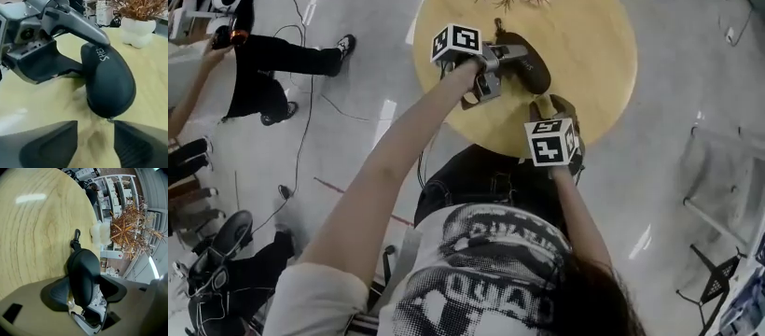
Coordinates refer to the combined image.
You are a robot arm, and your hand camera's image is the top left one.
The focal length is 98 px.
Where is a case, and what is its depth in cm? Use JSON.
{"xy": [108, 80], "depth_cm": 10.9}
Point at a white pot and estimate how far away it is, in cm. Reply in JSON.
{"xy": [138, 31], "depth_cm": 24.1}
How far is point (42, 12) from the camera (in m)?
0.11
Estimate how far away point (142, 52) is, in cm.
25.8
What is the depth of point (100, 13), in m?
2.55
